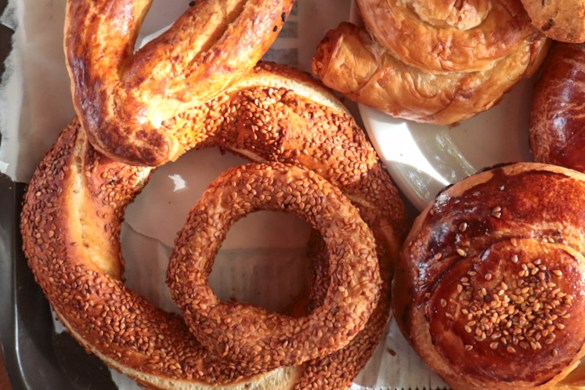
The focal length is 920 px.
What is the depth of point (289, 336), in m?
0.401
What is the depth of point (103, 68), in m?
0.390
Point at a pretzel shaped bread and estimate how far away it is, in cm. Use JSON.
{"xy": [215, 9], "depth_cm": 40.1}
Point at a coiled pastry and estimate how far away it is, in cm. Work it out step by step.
Pixel: (157, 336)
Opposite edges: (55, 313), (384, 173)
Size in the image = √((384 - 55)² + (313 - 173)²) = 358 px
True size ≈ 16.2 cm
Distance = focal length · true size / size in the image = 920 · 16.2 / 358 = 41.6 cm
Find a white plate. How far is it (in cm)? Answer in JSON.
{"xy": [511, 115], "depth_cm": 45.2}
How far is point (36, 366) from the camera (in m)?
0.433
